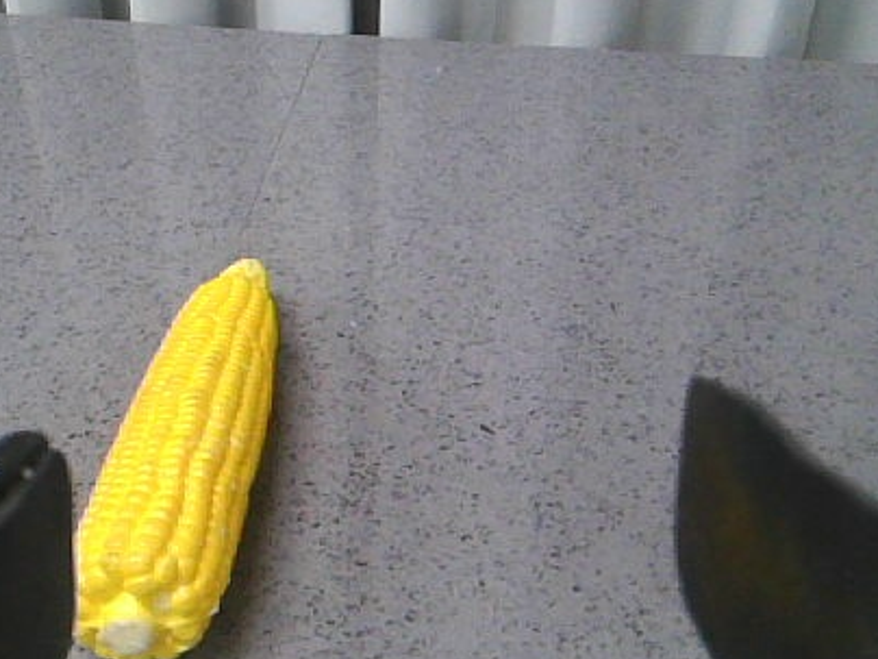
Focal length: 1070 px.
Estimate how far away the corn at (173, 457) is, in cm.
33.7
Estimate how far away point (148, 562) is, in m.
0.30
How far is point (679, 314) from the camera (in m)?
0.47
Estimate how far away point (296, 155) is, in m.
0.58
